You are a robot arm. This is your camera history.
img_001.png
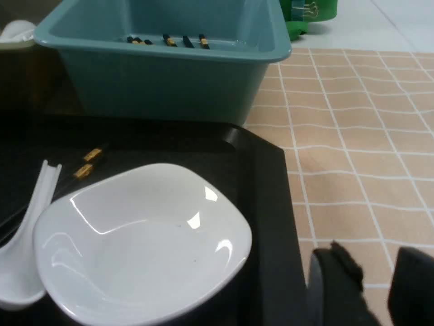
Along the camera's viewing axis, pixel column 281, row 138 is 40.5 cm out.
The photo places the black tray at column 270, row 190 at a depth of 30.3 cm.
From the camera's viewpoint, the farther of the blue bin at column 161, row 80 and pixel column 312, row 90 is pixel column 312, row 90.
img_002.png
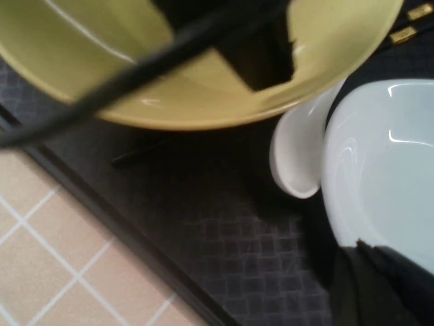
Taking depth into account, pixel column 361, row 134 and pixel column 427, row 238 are 6.8 cm apart.
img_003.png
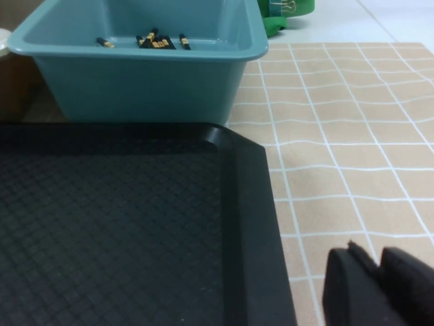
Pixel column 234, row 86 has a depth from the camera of 38.2 cm.
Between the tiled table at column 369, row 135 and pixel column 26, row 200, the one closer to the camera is pixel column 26, row 200.
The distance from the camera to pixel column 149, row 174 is 35.5 cm.
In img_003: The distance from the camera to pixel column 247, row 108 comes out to 44.9 cm.
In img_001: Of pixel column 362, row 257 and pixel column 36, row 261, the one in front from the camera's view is pixel column 36, row 261.
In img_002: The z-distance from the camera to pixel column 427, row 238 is 23.0 cm.
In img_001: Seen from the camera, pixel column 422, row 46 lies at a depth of 59.6 cm.
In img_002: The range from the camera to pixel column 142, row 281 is 22.7 cm.
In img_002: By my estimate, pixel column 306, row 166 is 22.9 cm from the camera.
